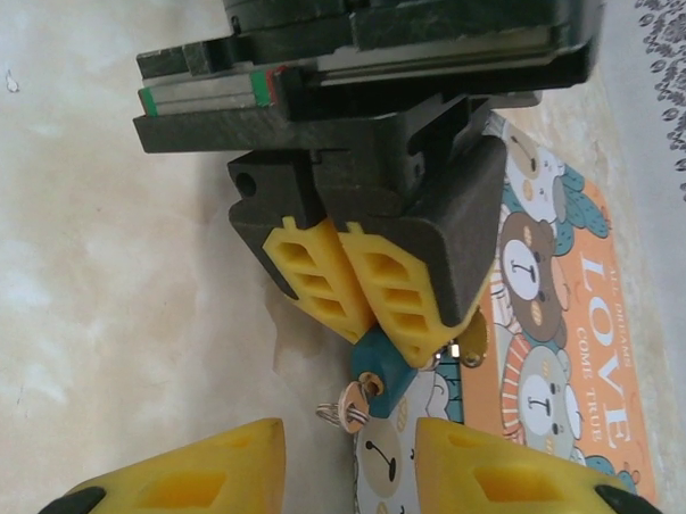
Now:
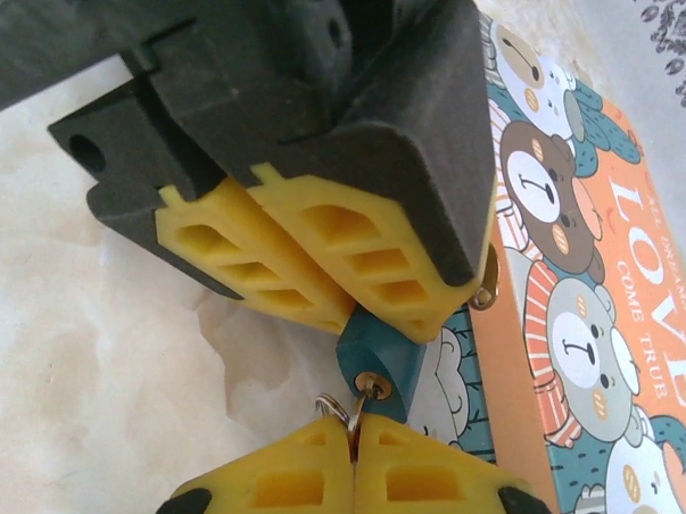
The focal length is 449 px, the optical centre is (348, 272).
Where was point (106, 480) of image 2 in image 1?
[187, 392]
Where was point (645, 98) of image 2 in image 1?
[654, 186]
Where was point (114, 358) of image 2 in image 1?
[205, 308]
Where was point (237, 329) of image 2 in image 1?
[290, 307]
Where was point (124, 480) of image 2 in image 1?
[198, 396]
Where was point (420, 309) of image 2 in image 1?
moved
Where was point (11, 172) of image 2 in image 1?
[162, 161]
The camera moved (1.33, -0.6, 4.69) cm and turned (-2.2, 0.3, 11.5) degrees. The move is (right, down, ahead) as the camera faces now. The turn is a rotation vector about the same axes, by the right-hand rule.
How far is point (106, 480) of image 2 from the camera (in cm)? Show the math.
Match in image 1: (187, 392)
Lens distortion: small
Corrected for the turn = (187, 392) rotated by (2.2, -0.3, -11.5) degrees = (211, 404)
Shift in x = 211 − 106 = 105 px
Pixels from centre = 211 − 348 = -137 px
Depth = (focal length × move right − pixels from centre × move ahead) ÷ shift = (449 × 1.33 − (-137) × 4.69) ÷ 105 = (597.17 − (-642.53)) ÷ 105 = 1239.7 ÷ 105 = 11.8 cm
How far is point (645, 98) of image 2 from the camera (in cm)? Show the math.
Match in image 1: (654, 186)
Lens distortion: small
Corrected for the turn = (654, 186) rotated by (2.2, -0.3, -11.5) degrees = (629, 109)
Shift in x = 629 − 645 = -16 px
Pixels from centre = 629 − 348 = 281 px
Depth = (focal length × move right − pixels from centre × move ahead) ÷ shift = (449 × 1.33 − 281 × 4.69) ÷ (-16) = (597.17 − 1317.89) ÷ (-16) = -720.72 ÷ (-16) = 45.0 cm
